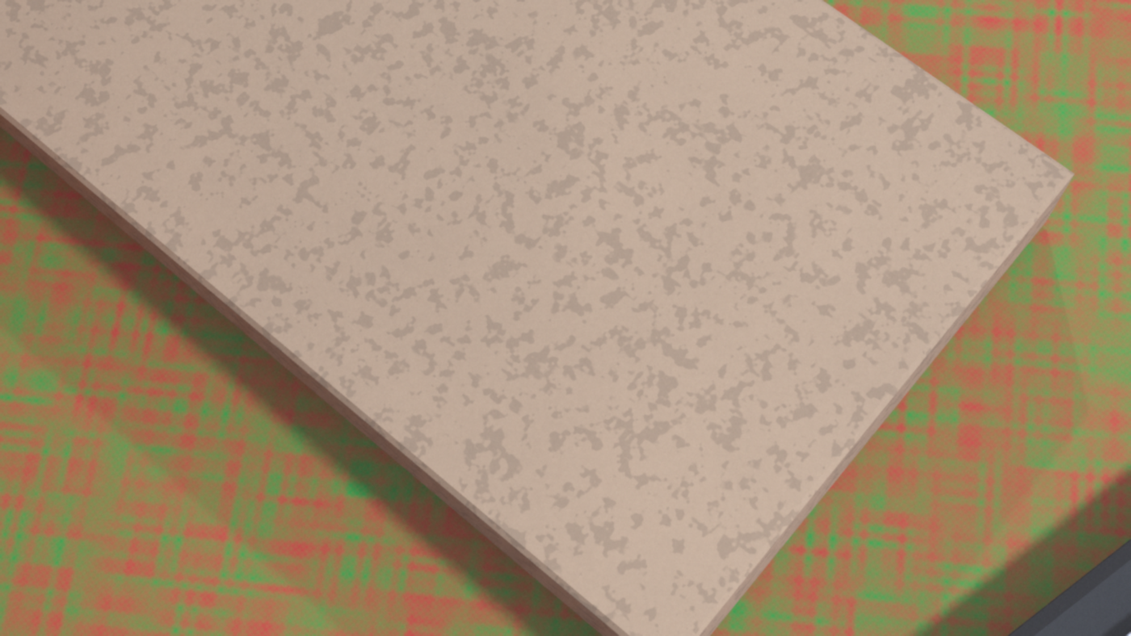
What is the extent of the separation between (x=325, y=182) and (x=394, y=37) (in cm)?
2.6

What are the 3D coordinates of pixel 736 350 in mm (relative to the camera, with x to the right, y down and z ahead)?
(25, 5, 236)

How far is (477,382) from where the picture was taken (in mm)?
236

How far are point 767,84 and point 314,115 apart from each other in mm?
70

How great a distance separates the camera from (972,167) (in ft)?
0.797

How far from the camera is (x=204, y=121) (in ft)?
0.828

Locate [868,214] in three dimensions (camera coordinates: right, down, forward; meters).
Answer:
(0.045, -0.015, 0.241)

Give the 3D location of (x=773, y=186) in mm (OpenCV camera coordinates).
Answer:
(31, -20, 244)

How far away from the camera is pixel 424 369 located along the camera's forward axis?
0.237 metres

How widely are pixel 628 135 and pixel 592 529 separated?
6.1cm

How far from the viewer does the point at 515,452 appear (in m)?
0.233

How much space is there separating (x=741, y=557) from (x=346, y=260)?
7.3 centimetres

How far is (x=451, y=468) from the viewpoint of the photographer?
23.2 centimetres

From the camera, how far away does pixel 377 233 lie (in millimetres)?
245

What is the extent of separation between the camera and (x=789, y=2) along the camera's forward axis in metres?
0.253

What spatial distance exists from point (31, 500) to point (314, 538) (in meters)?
0.046

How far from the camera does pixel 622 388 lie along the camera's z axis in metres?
0.235

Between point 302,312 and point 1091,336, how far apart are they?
122 millimetres
